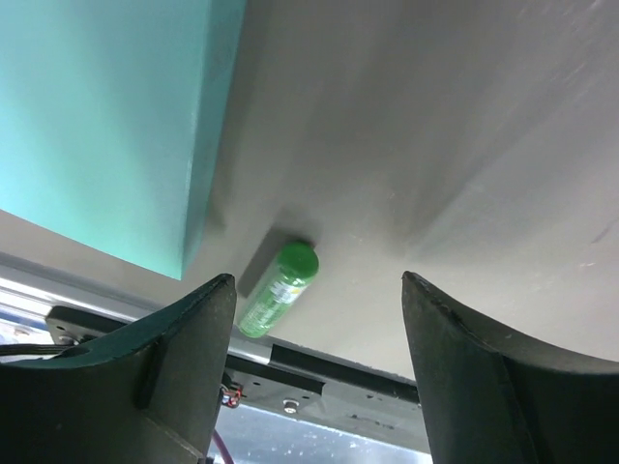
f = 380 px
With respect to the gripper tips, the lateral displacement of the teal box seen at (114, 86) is 2 inches left.
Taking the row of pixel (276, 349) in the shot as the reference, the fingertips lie above it.
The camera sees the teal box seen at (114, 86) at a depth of 3 inches.
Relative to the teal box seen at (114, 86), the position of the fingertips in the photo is lower.
